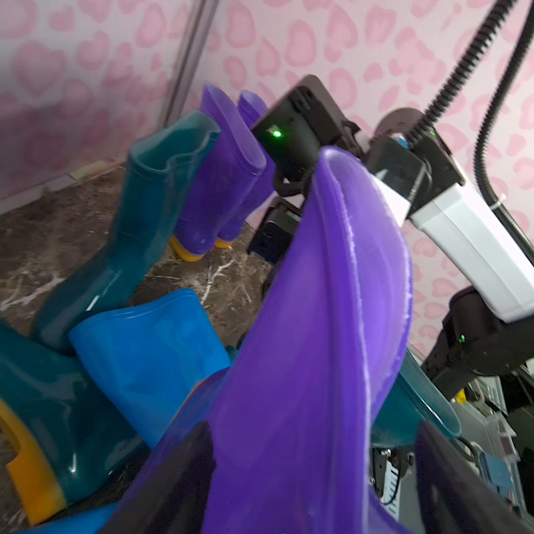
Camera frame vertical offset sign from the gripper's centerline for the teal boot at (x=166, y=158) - up
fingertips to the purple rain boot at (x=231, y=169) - left by 12 centimeters; up by 1 centimeter; forward by 40 centimeters
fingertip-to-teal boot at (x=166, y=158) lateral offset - left by 17 centimeters
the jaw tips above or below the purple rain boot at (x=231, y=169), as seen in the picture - below
